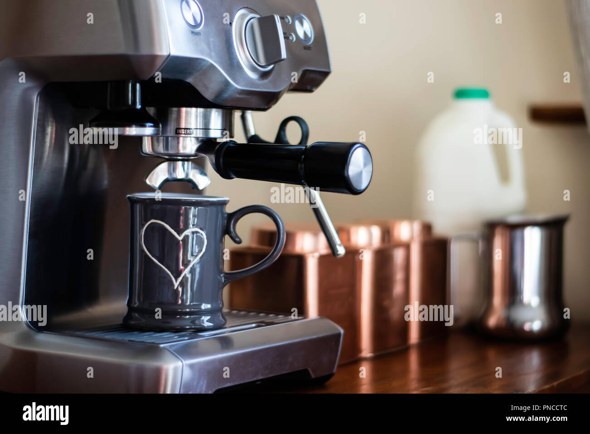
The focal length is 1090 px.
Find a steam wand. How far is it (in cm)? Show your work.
Pixel: (309, 191)
Endpoints: (249, 111), (344, 253)
Size in the image = sqrt((344 - 249)^2 + (253 - 111)^2) = 171 px
Real size ≈ 13.9 cm
Depth = focal length * real size / size in the image = 1090 * 13.9 / 171 = 88.6 cm
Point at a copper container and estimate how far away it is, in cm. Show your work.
Pixel: (300, 280)
Endpoints: (236, 248), (357, 310)
Size in the image = sqrt((357 - 236)^2 + (310 - 248)^2) = 136 px
Real size ≈ 12.3 cm
Depth = focal length * real size / size in the image = 1090 * 12.3 / 136 = 98.6 cm
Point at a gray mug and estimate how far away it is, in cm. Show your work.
Pixel: (183, 259)
Endpoints: (145, 327), (218, 198)
Size in the image = sqrt((218 - 145)^2 + (327 - 198)^2) = 148 px
Real size ≈ 11.7 cm
Depth = focal length * real size / size in the image = 1090 * 11.7 / 148 = 86.2 cm
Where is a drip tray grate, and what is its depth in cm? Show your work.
Pixel: (177, 337)
Endpoints: (60, 333), (297, 319)
Size in the image = sqrt((297 - 60)^2 + (333 - 319)^2) = 237 px
Real size ≈ 18.5 cm
Depth = focal length * real size / size in the image = 1090 * 18.5 / 237 = 85.1 cm
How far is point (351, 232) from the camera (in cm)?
103.6
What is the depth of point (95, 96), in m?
0.852
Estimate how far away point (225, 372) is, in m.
0.808
